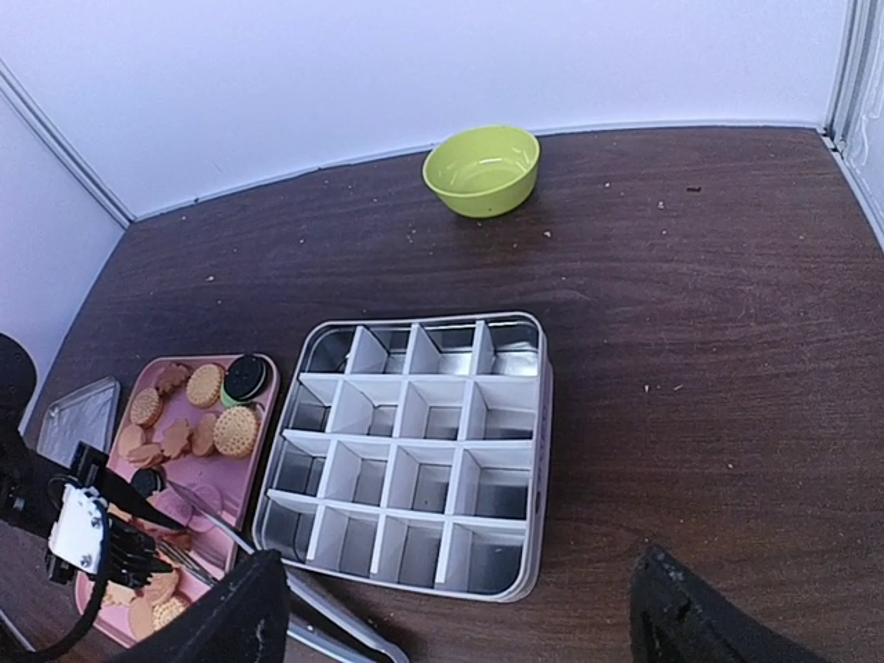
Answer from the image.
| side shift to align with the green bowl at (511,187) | 52 millimetres right |
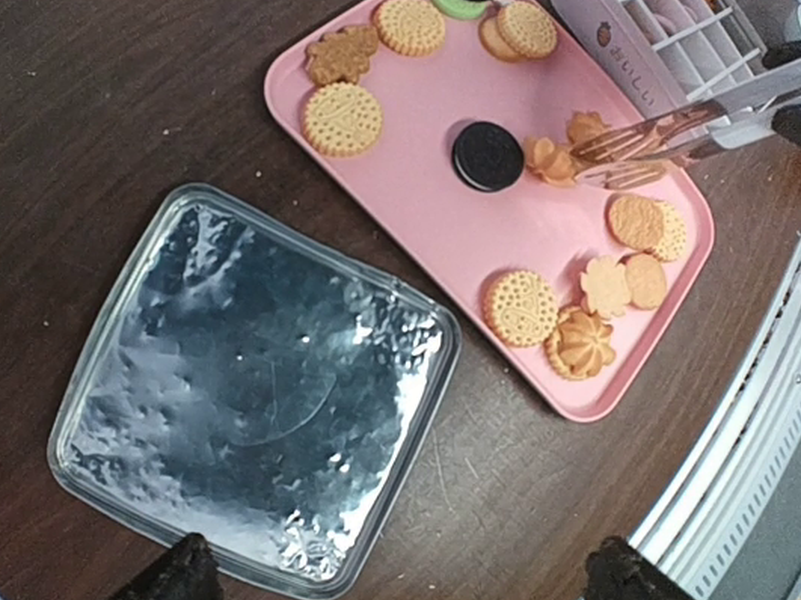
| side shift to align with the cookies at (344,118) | 35 millimetres left |
